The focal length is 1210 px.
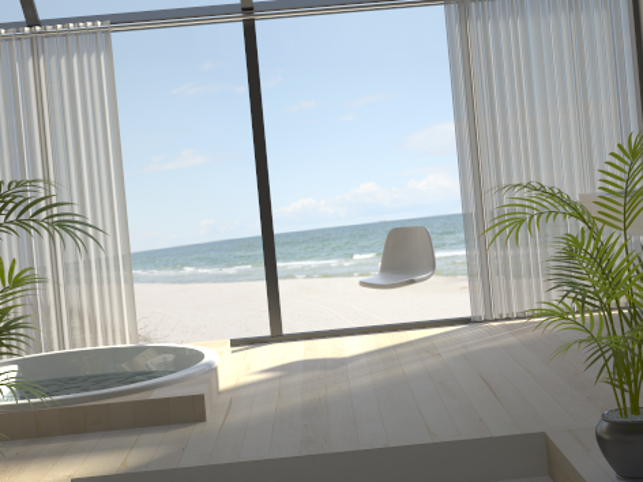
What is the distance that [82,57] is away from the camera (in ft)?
24.4

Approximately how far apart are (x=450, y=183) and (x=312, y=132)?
7.13ft

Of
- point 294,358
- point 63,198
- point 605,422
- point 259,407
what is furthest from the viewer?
point 63,198

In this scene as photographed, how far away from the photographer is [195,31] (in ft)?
57.8

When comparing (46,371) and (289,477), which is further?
(46,371)

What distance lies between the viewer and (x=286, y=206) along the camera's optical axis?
58.8 ft

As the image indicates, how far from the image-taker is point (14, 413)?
5.51 m

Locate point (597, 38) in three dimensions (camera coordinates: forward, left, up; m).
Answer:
(7.51, -1.74, 1.28)

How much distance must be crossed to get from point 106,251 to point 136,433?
2.31 meters

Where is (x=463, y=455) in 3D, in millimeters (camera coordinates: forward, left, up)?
(4720, -553, -829)

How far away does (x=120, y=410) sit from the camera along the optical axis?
5.52 m

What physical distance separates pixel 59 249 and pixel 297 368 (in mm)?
1858

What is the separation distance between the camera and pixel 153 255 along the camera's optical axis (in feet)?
58.0

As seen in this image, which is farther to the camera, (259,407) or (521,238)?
(521,238)

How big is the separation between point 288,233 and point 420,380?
1202 centimetres

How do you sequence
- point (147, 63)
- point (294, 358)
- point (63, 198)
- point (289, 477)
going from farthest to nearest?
1. point (147, 63)
2. point (63, 198)
3. point (294, 358)
4. point (289, 477)

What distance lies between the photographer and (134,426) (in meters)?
5.52

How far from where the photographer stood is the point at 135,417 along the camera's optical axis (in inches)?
217

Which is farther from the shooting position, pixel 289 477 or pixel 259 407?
pixel 259 407

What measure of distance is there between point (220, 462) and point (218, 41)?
1352 centimetres

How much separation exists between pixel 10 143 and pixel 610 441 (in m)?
4.74

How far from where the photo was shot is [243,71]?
698 inches

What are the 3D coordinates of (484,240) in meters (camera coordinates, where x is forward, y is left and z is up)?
(7.54, -1.02, 0.01)
